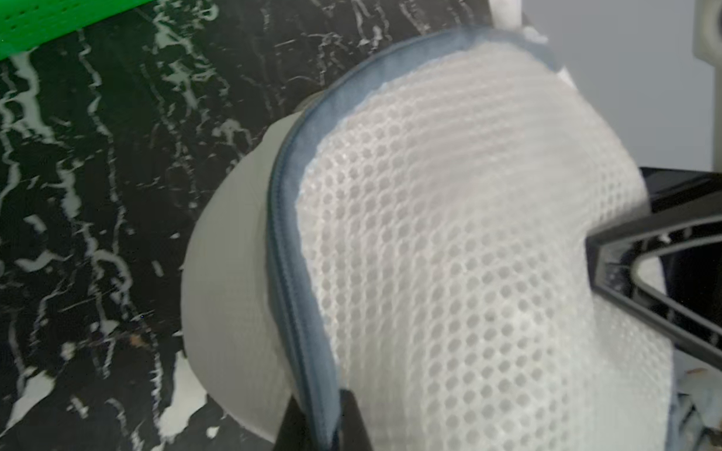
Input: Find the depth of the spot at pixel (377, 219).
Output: Roughly 9.8 cm
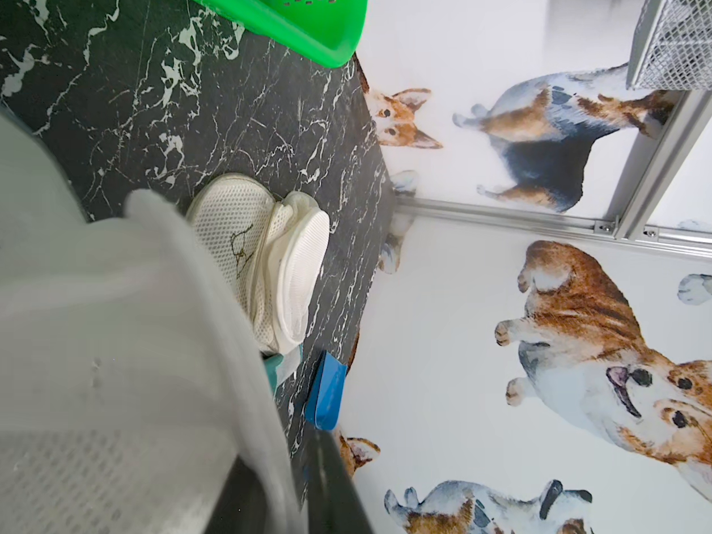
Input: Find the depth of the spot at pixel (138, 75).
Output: Roughly 25.6 cm
